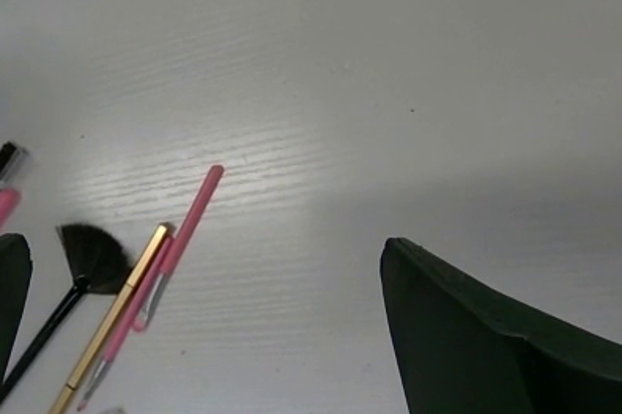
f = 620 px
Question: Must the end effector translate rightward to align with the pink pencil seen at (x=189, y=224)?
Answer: no

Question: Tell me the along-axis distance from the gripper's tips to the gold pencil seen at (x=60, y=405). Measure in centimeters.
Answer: 4.6 centimeters

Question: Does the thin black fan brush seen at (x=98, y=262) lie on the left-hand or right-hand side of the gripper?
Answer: left

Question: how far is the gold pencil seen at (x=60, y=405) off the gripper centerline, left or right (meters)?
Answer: left by 0.092 meters

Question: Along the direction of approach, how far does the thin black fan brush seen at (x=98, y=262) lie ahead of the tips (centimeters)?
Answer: 10.6 centimeters

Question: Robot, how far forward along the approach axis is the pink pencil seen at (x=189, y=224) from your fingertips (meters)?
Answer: 0.114 meters

